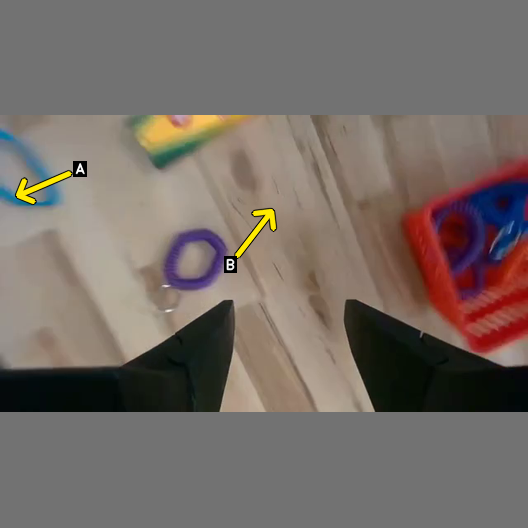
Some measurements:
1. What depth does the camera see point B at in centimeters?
It's 21.7 centimetres away.
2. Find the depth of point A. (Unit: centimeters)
Estimated at 20.5 centimetres.
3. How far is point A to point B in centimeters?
Looks like 19.7 centimetres.
